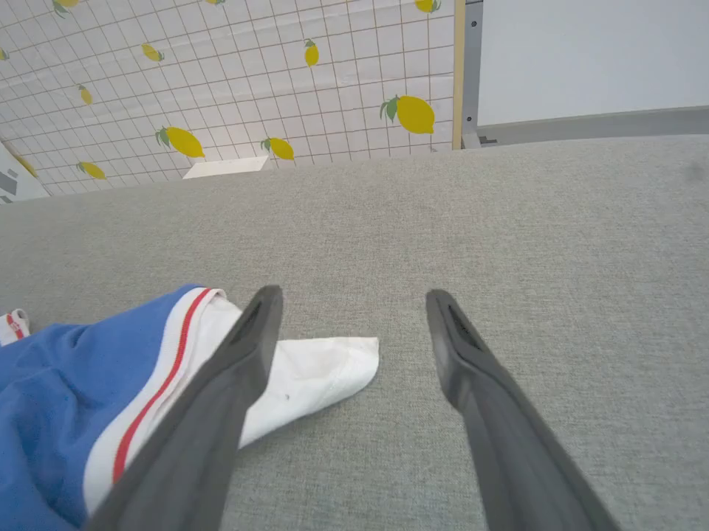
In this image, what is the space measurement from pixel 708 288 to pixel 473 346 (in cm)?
21.1

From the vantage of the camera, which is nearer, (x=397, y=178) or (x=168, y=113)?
(x=397, y=178)

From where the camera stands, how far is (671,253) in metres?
0.231

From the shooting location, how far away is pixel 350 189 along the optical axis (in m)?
0.343

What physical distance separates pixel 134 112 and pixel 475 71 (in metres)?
0.857

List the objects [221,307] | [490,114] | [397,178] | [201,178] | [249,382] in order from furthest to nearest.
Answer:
1. [490,114]
2. [201,178]
3. [397,178]
4. [221,307]
5. [249,382]

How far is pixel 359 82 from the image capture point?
0.782 metres

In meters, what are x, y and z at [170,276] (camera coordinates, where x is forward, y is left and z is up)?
(0.284, 0.145, -0.009)

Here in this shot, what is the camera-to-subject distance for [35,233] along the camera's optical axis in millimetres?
385

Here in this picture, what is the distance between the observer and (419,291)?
235mm

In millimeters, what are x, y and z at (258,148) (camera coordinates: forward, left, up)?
(924, 244, 299)

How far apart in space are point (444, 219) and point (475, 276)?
0.215ft

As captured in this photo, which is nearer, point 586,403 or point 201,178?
point 586,403

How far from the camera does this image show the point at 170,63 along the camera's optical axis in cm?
79.5

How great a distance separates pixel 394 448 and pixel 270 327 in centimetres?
11.1

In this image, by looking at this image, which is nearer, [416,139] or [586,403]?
[586,403]

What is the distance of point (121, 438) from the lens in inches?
6.32

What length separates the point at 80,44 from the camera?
0.782 m

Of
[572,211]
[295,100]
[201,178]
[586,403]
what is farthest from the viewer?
[295,100]

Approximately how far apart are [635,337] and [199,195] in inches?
15.11

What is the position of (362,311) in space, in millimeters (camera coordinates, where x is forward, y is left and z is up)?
(230, -6, -29)

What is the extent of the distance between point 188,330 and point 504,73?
0.981 metres

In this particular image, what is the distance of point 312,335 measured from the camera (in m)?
0.223
